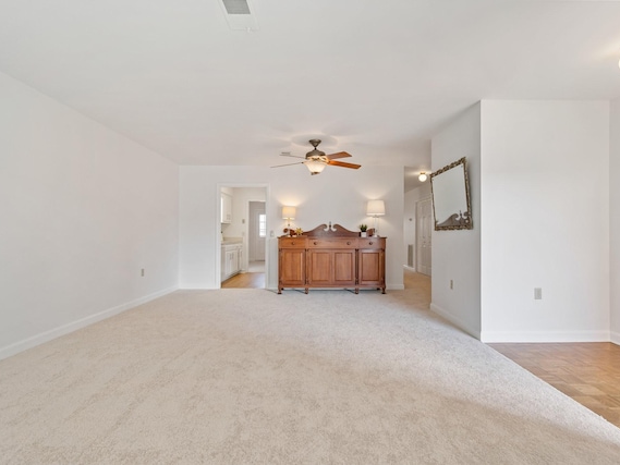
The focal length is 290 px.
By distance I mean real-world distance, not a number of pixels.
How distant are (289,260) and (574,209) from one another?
3.86 meters

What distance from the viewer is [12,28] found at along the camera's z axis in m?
1.93

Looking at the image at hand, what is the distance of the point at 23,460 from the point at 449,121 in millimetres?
4317

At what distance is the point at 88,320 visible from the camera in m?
3.38

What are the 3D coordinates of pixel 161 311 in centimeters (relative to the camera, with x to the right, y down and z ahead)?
(-198, 106, 396)

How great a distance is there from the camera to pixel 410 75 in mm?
2463

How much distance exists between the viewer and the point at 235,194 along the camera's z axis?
873 cm

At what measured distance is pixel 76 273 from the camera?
3258 millimetres

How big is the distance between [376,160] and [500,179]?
8.46 feet

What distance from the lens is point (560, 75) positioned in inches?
97.1

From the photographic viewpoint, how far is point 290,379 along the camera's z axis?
2.09 meters

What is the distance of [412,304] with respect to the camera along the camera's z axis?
4442 millimetres

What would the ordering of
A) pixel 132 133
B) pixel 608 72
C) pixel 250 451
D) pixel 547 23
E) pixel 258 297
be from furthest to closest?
pixel 258 297
pixel 132 133
pixel 608 72
pixel 547 23
pixel 250 451

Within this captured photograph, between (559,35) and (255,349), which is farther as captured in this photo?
(255,349)

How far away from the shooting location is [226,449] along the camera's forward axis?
1400 millimetres

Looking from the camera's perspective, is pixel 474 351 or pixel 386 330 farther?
pixel 386 330

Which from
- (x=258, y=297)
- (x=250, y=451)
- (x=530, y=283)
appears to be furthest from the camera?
(x=258, y=297)

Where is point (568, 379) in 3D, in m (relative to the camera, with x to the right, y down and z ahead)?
(1.88, 1.07, 2.12)

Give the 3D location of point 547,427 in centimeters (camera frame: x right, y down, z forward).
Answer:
(127, 104, 156)

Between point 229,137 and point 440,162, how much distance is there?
112 inches

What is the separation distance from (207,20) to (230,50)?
0.30 meters

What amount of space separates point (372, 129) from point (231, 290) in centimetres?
377
